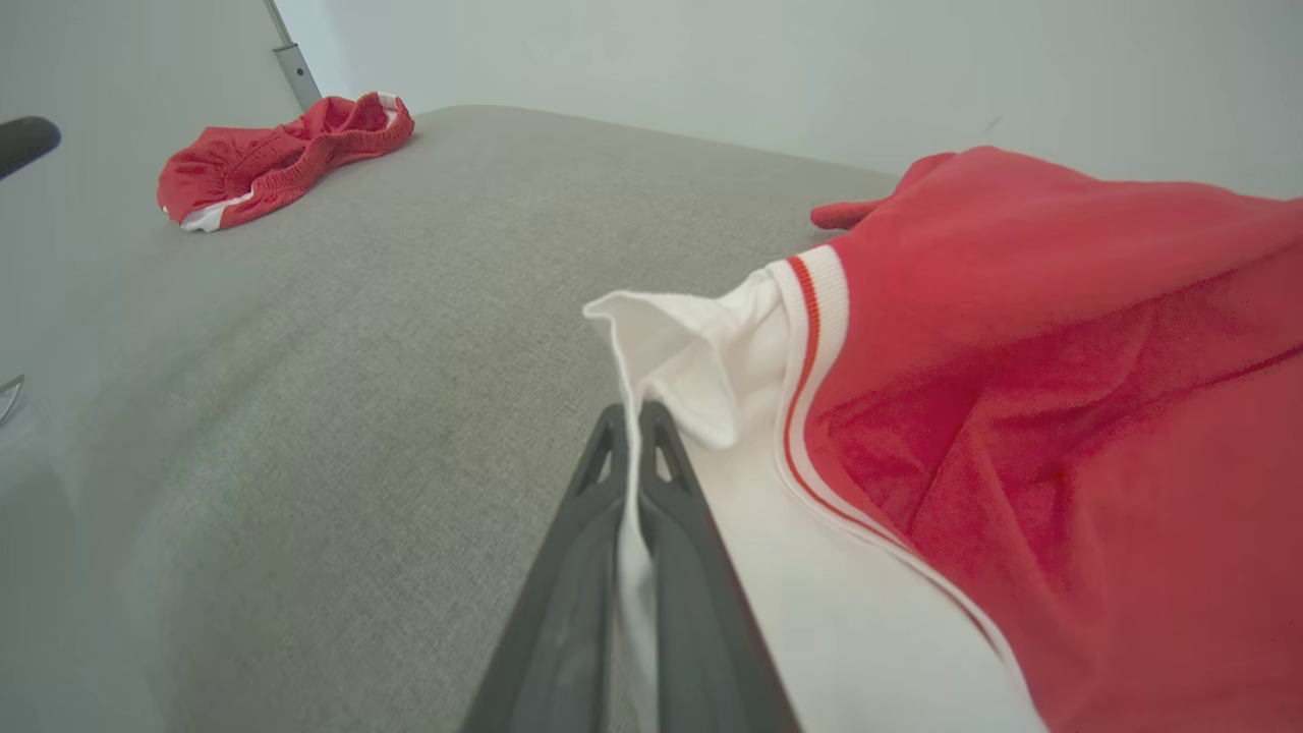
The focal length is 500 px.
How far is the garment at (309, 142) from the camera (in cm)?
41.0
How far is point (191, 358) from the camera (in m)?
0.280
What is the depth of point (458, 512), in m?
0.187
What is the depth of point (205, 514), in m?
0.206
